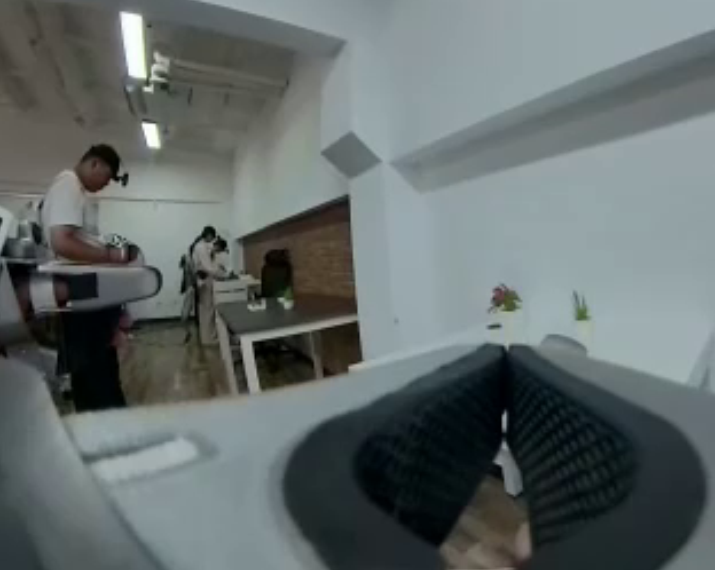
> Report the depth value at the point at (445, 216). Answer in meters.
Around 1.529 meters.
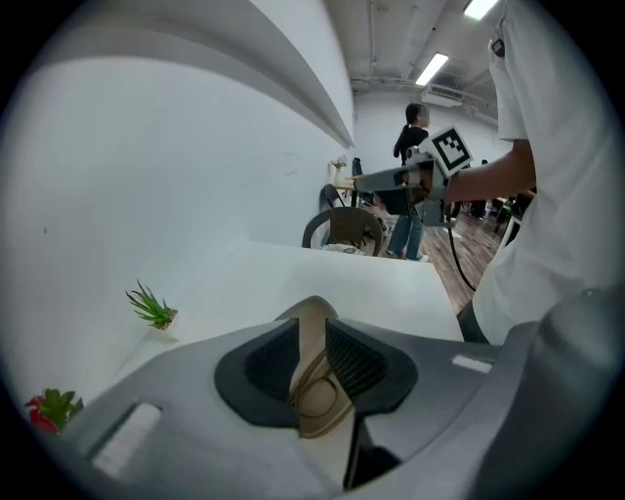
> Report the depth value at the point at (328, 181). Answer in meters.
Around 1.634 meters.
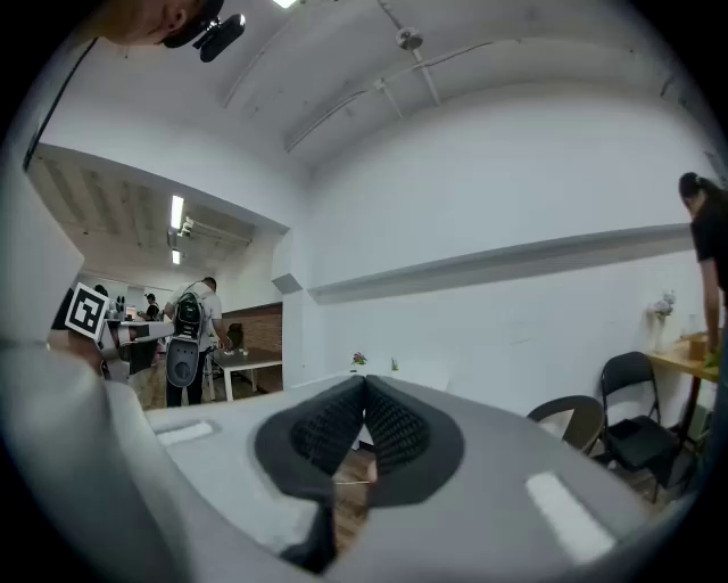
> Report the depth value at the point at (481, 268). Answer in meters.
Around 0.989 meters.
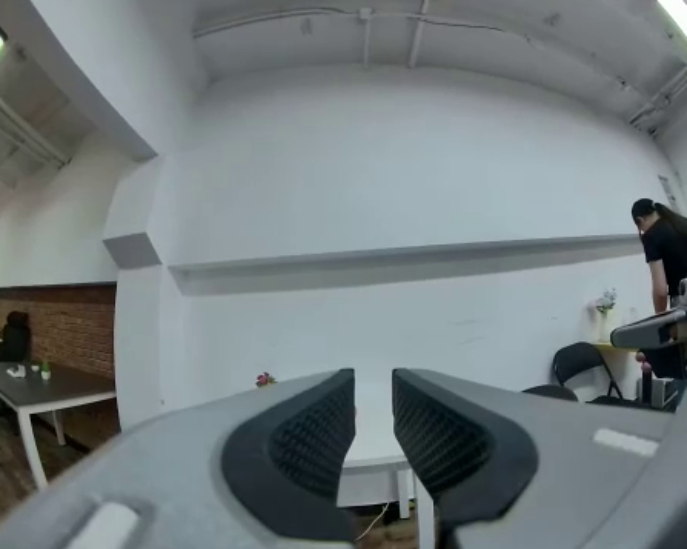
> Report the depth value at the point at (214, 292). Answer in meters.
Around 1.346 meters.
